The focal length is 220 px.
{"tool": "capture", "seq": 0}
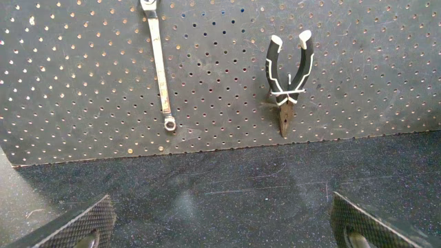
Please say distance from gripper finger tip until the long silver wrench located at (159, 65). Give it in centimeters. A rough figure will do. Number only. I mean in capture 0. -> 26
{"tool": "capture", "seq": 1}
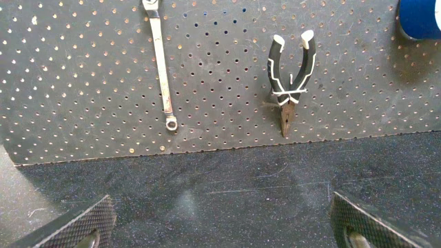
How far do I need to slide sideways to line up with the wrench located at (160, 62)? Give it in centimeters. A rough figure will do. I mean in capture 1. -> left 9
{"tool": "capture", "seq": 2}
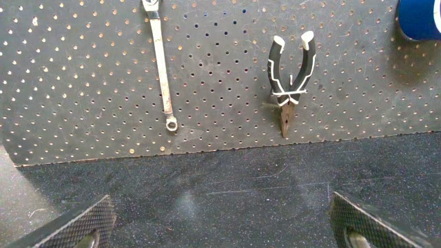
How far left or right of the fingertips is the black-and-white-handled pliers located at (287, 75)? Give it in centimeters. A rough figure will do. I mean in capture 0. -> right 9
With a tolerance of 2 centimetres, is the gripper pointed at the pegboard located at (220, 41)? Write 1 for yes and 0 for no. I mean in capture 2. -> 0
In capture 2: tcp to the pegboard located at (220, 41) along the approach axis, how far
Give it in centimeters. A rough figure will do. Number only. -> 26
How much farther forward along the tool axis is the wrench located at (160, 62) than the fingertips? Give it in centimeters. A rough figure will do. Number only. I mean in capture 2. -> 24
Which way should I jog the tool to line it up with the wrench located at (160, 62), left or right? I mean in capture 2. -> left
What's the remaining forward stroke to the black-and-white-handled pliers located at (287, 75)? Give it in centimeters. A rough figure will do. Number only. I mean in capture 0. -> 26
